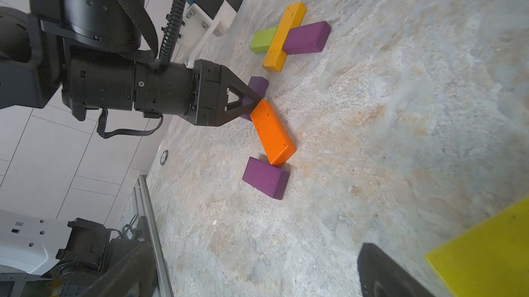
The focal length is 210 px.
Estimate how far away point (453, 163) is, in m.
0.131
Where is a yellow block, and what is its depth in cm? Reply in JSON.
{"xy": [295, 11], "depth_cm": 29.4}
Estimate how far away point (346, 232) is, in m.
0.165
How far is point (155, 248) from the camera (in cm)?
42.2
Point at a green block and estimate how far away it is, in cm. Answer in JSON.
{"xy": [264, 35], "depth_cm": 34.2}
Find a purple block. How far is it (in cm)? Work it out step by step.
Location: (307, 38)
Edges: (305, 25), (308, 52)
Apparent size = √((308 - 305)² + (52 - 25)²) = 27 px
Real size ≈ 3.3 cm
Depth = focal length × real size / apparent size = 210 × 3.3 / 27 = 25.7 cm
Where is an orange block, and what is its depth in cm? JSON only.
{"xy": [276, 142], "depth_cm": 23.7}
